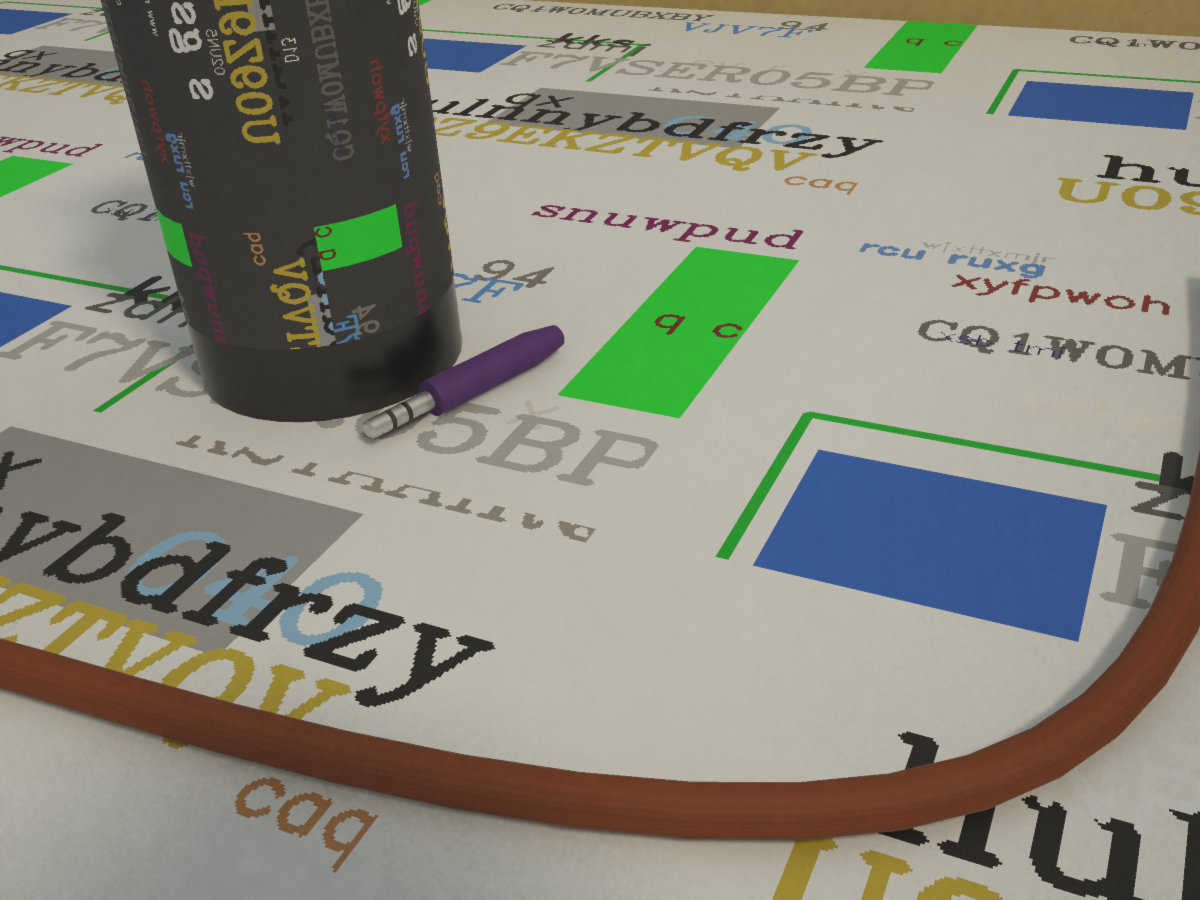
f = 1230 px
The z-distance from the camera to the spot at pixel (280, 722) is 15.1 centimetres.
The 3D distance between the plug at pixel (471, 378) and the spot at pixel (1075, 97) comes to 22.2 centimetres.
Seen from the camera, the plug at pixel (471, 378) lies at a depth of 22.3 centimetres.
